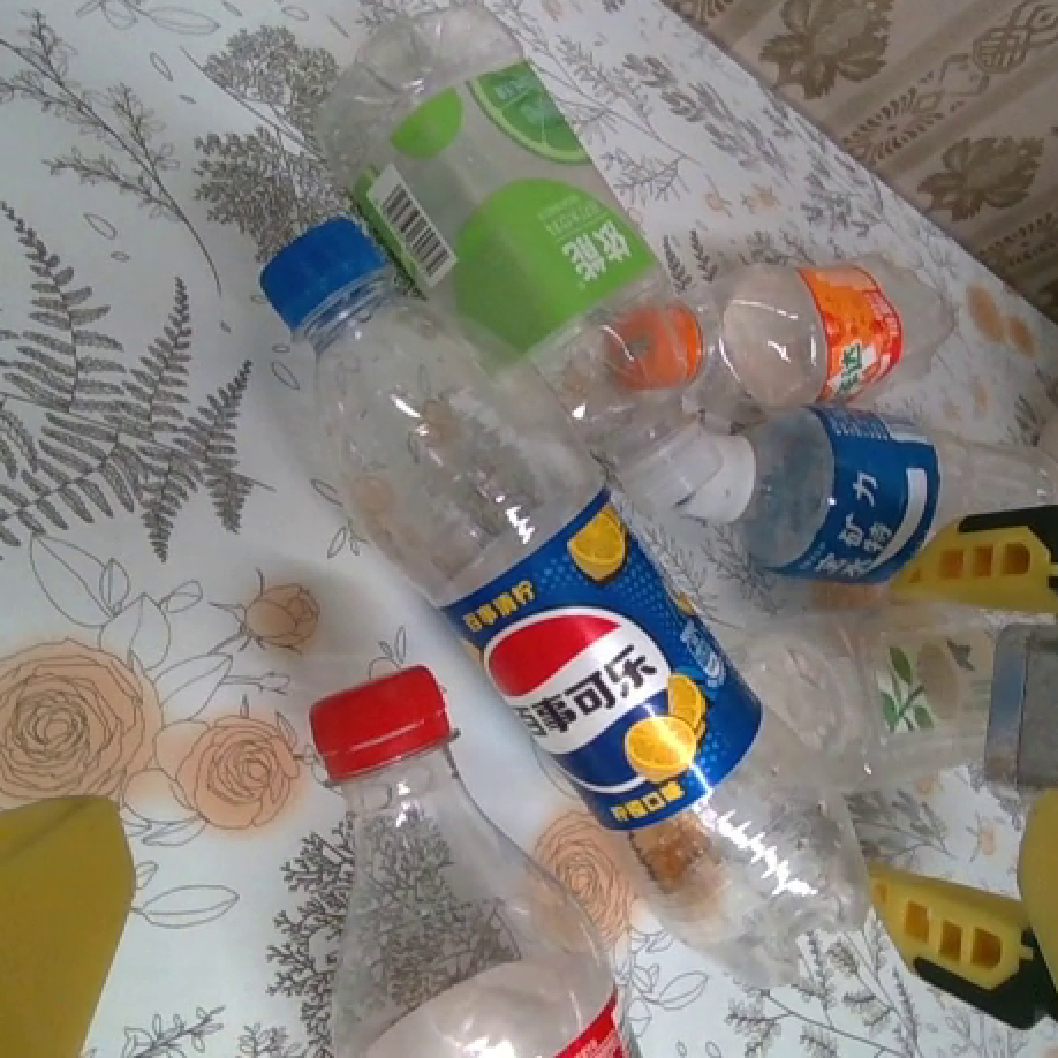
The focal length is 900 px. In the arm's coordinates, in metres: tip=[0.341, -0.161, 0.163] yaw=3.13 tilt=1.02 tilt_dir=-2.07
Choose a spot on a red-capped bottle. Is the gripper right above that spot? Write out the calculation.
Red-capped bottle: at (420, 877)
Going straight down, the gripper lands at: (180, 865)
Gap right in the picture ≈ 0.040 m
Gap up in the picture ≈ -0.003 m
Picture right, in the arm's axes = (cos(yaw), sin(yaw)) = (cos(3.13), sin(3.13)) = (-1.000, 0.012)
Picture up, in the arm's axes = (-sin(yaw), cos(yaw)) = (-0.012, -1.000)
Move = gap right · picture right + gap up · picture up = 0.040 · (-1.000, 0.012) + (-0.003) · (-0.012, -1.000) = (-0.040, 0.003) m
Goal = tip + move = (0.341, -0.161) + (-0.040, 0.003) = (0.301, -0.158) m
Distance to move = √((-0.040)² + 0.003²) = 0.040 m
Lined up (within 0.02 m)? 0.040 ≥ 0.02, so no
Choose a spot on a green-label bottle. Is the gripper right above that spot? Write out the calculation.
Green-label bottle: at (503, 206)
Going straight down, the gripper lands at: (180, 865)
Gap right in the picture ≈ 0.045 m
Gap up in the picture ≈ 0.170 m
Picture right, in the arm's axes = (cos(yaw), sin(yaw)) = (cos(3.13), sin(3.13)) = (-1.000, 0.012)
Picture up, in the arm's axes = (-sin(yaw), cos(yaw)) = (-0.012, -1.000)
Move = gap right · picture right + gap up · picture up = 0.045 · (-1.000, 0.012) + 0.170 · (-0.012, -1.000) = (-0.047, -0.169) m
Goal = tip + move = (0.341, -0.161) + (-0.047, -0.169) = (0.294, -0.330) m
Distance to move = √((-0.047)² + (-0.169)²) = 0.175 m
Lined up (within 0.02 m)? 0.175 ≥ 0.02, so no
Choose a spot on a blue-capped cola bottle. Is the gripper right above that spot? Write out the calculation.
Blue-capped cola bottle: at (549, 644)
Going straight down, the gripper lands at: (180, 865)
Gap right in the picture ≈ 0.066 m
Gap up in the picture ≈ 0.051 m
Picture right, in the arm's axes = (cos(yaw), sin(yaw)) = (cos(3.13), sin(3.13)) = (-1.000, 0.012)
Picture up, in the arm's axes = (-sin(yaw), cos(yaw)) = (-0.012, -1.000)
Move = gap right · picture right + gap up · picture up = 0.066 · (-1.000, 0.012) + 0.051 · (-0.012, -1.000) = (-0.067, -0.050) m
Goal = tip + move = (0.341, -0.161) + (-0.067, -0.050) = (0.274, -0.211) m
Distance to move = √((-0.067)² + (-0.050)²) = 0.084 m
Lined up (within 0.02 m)? 0.084 ≥ 0.02, so no
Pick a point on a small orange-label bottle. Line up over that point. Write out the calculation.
Small orange-label bottle: at (824, 333)
Going straight down, the gripper lands at: (180, 865)
Gap right in the picture ≈ 0.186 m
Gap up in the picture ≈ 0.183 m
Picture right, in the arm's axes = (cos(yaw), sin(yaw)) = (cos(3.13), sin(3.13)) = (-1.000, 0.012)
Picture up, in the arm's axes = (-sin(yaw), cos(yaw)) = (-0.012, -1.000)
Move = gap right · picture right + gap up · picture up = 0.186 · (-1.000, 0.012) + 0.183 · (-0.012, -1.000) = (-0.188, -0.181) m
Goal = tip + move = (0.341, -0.161) + (-0.188, -0.181) = (0.153, -0.342) m
Distance to move = √((-0.188)² + (-0.181)²) = 0.261 m
Lined up before the move (within 0.02 m)? 0.261 ≥ 0.02, so no
